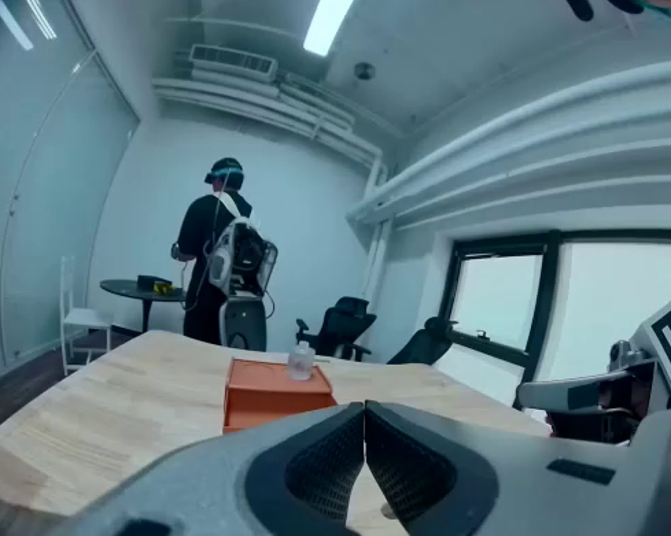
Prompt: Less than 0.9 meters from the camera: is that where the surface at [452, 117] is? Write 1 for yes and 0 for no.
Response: 0

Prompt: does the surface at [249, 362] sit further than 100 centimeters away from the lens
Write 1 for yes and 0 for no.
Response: 0

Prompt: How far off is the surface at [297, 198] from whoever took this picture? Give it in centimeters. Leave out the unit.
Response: 243.3

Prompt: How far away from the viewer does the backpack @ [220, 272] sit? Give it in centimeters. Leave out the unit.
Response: 97.8

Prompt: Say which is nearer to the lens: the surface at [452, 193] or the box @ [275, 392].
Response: box @ [275, 392]

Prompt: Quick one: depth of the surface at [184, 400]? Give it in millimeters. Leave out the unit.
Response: 351

